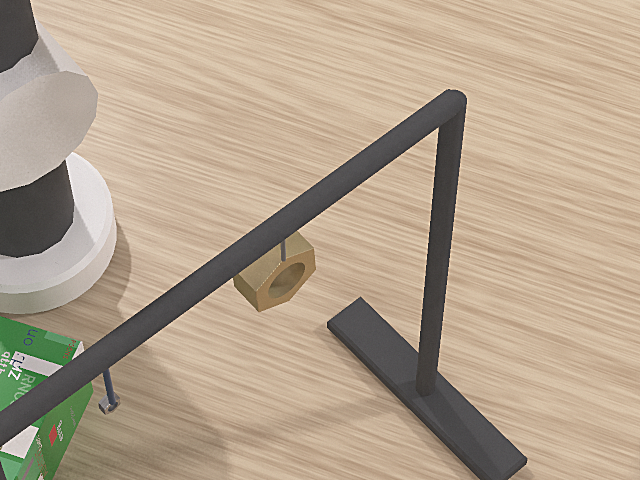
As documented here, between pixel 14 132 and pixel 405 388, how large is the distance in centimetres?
30.7

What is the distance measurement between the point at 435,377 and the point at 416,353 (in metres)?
0.04

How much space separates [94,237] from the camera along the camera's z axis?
1.23m

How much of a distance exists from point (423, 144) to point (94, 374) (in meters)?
0.52

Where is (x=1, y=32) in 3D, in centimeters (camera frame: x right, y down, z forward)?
(-18.0, -11.7, 103.0)

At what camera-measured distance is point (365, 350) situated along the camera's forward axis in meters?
1.21

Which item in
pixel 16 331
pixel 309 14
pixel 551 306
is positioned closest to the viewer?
pixel 16 331

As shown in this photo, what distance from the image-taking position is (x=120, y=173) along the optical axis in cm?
129.6

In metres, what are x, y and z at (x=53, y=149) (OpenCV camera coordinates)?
(-0.163, -0.055, 1.116)

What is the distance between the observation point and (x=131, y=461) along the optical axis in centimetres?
117.5

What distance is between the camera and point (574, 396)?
1200 millimetres

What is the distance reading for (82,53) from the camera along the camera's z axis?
1.35 meters

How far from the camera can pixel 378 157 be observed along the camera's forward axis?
0.90m

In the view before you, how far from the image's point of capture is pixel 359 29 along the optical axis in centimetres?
136.6

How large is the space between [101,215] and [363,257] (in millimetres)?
182

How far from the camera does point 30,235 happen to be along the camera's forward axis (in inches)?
47.19

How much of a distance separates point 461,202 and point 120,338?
48.2 centimetres

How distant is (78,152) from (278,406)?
0.25 metres

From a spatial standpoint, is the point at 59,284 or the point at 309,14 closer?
the point at 59,284

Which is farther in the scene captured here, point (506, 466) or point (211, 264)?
point (506, 466)

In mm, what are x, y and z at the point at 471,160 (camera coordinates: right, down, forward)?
(108, -57, 1302)

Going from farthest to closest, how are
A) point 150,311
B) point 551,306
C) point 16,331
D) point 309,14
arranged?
point 309,14, point 551,306, point 16,331, point 150,311
